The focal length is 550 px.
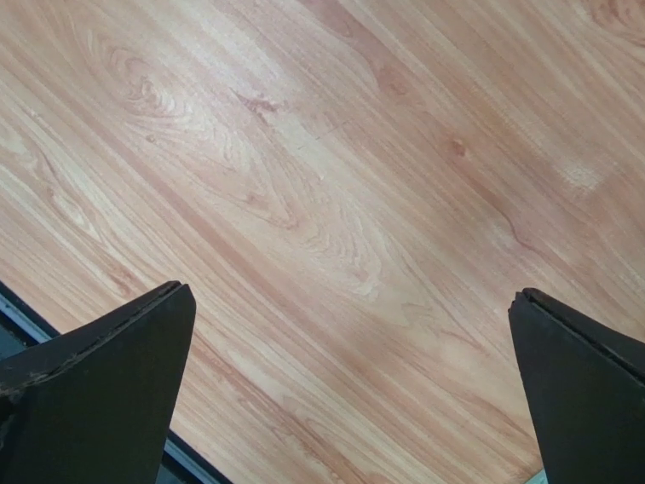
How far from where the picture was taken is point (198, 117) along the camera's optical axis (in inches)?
12.36

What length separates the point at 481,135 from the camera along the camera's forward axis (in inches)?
11.27

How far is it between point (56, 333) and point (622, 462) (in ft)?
1.191

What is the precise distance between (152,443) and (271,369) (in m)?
0.225

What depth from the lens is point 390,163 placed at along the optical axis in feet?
0.982

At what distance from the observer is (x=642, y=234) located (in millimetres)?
283

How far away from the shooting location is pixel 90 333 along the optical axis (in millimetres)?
111

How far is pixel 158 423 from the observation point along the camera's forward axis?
12.9 cm

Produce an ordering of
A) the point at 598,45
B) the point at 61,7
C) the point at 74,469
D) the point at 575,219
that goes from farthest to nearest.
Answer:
the point at 61,7, the point at 575,219, the point at 598,45, the point at 74,469

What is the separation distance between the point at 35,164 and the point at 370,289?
0.217 m

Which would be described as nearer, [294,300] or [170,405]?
[170,405]

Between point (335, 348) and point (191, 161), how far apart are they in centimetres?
14.0

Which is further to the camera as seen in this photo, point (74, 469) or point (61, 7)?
point (61, 7)

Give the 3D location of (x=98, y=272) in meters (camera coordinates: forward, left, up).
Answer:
(0.353, 0.140, -0.019)

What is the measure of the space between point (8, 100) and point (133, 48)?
8.8 centimetres

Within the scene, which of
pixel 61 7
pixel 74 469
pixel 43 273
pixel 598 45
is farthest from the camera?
pixel 43 273

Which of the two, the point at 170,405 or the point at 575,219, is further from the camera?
the point at 575,219

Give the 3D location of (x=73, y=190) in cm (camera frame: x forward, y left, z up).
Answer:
(34.1, 15.1, 3.2)

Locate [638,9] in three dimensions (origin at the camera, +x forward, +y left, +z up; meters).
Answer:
(0.257, -0.155, 0.114)

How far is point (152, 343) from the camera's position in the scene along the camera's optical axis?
124mm

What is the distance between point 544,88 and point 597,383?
21.8 cm

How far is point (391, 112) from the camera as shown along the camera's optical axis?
0.959 ft

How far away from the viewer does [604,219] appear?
285 mm
